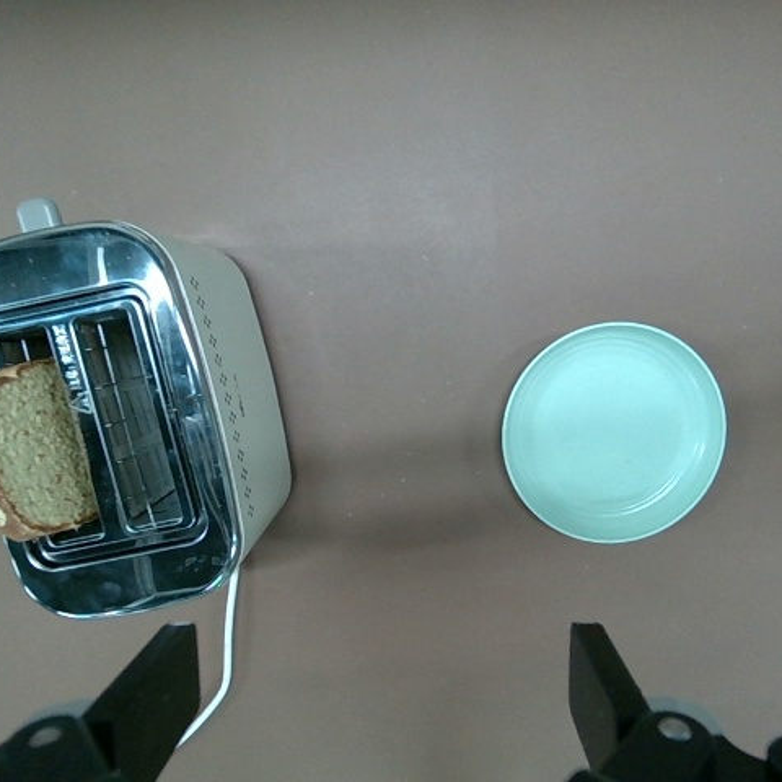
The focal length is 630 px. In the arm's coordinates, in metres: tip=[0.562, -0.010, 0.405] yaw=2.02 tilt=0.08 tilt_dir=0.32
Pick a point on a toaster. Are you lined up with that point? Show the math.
Toaster: at (144, 316)
Where the gripper would land: (419, 392)
Offset right in the image ≈ -0.161 m
Offset up in the image ≈ 0.078 m
Image right, in the arm's axes = (cos(yaw), sin(yaw)) = (cos(2.02), sin(2.02)) = (-0.434, 0.901)
Image up, in the arm's axes = (-sin(yaw), cos(yaw)) = (-0.901, -0.434)
Move = offset right · image right + offset up · image up = -0.161 · (-0.434, 0.901) + 0.078 · (-0.901, -0.434) = (0.000, -0.179) m
Target = tip + move = (0.562, -0.010) + (0.000, -0.179) = (0.562, -0.189) m
Length of the move = √(0.000² + (-0.179)²) = 0.179 m
Lined up (within 0.02 m)? 0.179 ≥ 0.02, so no
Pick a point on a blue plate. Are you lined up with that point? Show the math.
Blue plate: at (613, 419)
Where the gripper would land: (419, 392)
Offset right in the image ≈ 0.176 m
Offset up in the image ≈ -0.026 m
Image right, in the arm's axes = (cos(yaw), sin(yaw)) = (cos(2.02), sin(2.02)) = (-0.434, 0.901)
Image up, in the arm's axes = (-sin(yaw), cos(yaw)) = (-0.901, -0.434)
Move = offset right · image right + offset up · image up = 0.176 · (-0.434, 0.901) + (-0.026) · (-0.901, -0.434) = (-0.053, 0.170) m
Target = tip + move = (0.562, -0.010) + (-0.053, 0.170) = (0.509, 0.160) m
Length of the move = √((-0.053)² + 0.170²) = 0.178 m
Lined up (within 0.02 m)? 0.178 ≥ 0.02, so no
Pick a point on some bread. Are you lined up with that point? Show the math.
Bread: at (17, 432)
Where the gripper would land: (419, 392)
Offset right in the image ≈ -0.234 m
Offset up in the image ≈ 0.013 m (measured parallel to the ground, though from here the point appears below the landing spot)
Image right, in the arm's axes = (cos(yaw), sin(yaw)) = (cos(2.02), sin(2.02)) = (-0.434, 0.901)
Image up, in the arm's axes = (-sin(yaw), cos(yaw)) = (-0.901, -0.434)
Move = offset right · image right + offset up · image up = -0.234 · (-0.434, 0.901) + 0.013 · (-0.901, -0.434) = (0.090, -0.216) m
Target = tip + move = (0.562, -0.010) + (0.090, -0.216) = (0.652, -0.226) m
Length of the move = √(0.090² + (-0.216)²) = 0.234 m
Lined up (within 0.02 m)? 0.234 ≥ 0.02, so no
